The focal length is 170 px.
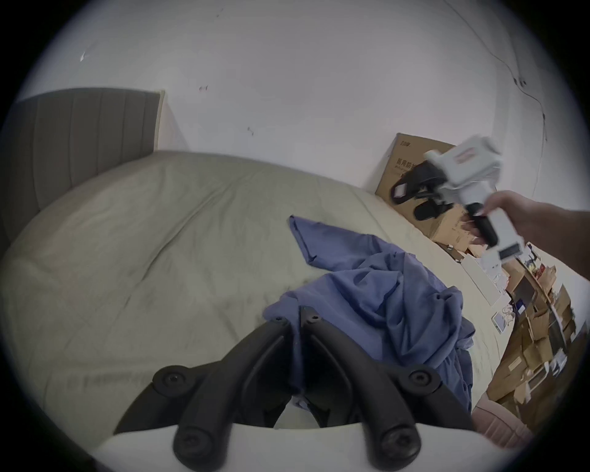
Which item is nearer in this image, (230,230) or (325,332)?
(325,332)

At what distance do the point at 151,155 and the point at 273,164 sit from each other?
686 millimetres

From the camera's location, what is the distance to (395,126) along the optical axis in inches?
35.25

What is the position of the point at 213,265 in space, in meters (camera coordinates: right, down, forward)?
(-0.110, 0.039, 0.216)

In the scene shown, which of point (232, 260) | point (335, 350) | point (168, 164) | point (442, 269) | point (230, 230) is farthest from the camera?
point (168, 164)

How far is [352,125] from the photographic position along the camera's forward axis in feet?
2.90

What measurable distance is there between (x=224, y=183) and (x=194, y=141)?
0.63 m

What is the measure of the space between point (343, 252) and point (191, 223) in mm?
284

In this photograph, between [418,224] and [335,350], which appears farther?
[418,224]

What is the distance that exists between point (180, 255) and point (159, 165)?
1.836 feet

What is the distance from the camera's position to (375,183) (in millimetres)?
1124

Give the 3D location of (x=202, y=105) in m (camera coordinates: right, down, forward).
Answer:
(-0.513, -0.724, 0.693)

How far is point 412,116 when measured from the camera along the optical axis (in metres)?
0.85

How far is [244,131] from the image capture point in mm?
830

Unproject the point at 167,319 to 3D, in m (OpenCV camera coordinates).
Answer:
(-0.131, 0.085, 0.135)

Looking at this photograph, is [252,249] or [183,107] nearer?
[252,249]

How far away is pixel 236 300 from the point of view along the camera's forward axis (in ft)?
0.61

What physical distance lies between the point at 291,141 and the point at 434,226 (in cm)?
88.1

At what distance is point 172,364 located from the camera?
0.10m

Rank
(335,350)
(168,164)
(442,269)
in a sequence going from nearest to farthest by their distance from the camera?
(335,350)
(442,269)
(168,164)

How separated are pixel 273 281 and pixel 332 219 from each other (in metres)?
0.29

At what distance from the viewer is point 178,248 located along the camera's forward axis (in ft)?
0.71

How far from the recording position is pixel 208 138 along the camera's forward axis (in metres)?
0.81
